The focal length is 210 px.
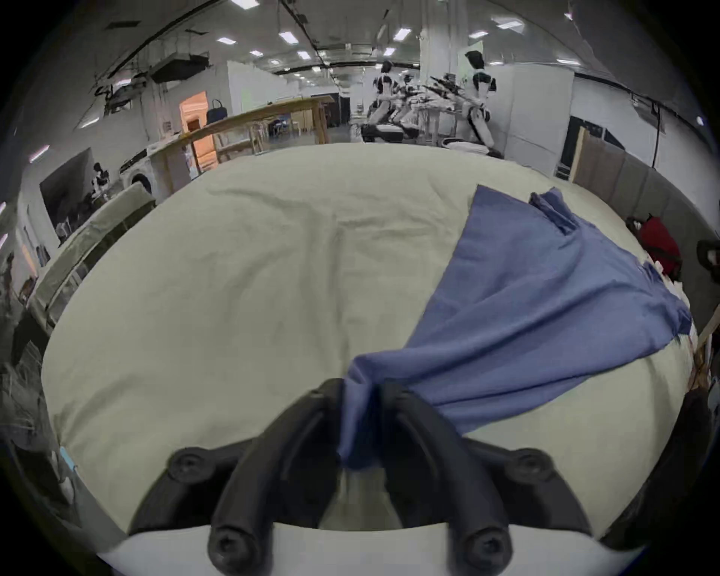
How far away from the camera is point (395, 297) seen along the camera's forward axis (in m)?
0.168

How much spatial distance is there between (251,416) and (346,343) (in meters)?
0.080

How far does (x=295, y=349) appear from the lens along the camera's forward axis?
0.139 meters

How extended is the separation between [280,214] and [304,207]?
0.036 metres

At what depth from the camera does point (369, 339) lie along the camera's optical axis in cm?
14.3

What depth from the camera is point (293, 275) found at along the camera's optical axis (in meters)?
0.191

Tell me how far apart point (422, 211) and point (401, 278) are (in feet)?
0.475

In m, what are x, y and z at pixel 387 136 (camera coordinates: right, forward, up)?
(0.444, 2.872, 2.463)

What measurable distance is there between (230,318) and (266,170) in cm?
53.0

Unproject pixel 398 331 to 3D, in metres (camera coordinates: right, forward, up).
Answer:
(0.026, 0.147, -0.030)

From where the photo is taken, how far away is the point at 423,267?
0.631ft

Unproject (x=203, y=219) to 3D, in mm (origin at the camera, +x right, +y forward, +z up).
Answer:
(-291, 313, 129)

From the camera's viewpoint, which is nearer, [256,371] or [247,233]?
[256,371]

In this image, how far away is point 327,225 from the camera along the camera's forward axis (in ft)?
0.824

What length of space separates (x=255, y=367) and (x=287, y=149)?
0.964 metres

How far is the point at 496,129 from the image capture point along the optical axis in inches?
88.39

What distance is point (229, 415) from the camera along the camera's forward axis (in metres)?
0.105

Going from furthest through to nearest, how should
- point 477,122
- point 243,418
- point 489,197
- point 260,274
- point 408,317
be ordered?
point 477,122, point 489,197, point 260,274, point 408,317, point 243,418

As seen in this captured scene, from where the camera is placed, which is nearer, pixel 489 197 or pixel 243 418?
pixel 243 418

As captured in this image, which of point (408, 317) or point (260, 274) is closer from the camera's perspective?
point (408, 317)

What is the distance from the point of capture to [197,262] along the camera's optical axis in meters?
0.219

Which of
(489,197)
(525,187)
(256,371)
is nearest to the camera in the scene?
(256,371)

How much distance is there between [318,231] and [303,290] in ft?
0.317
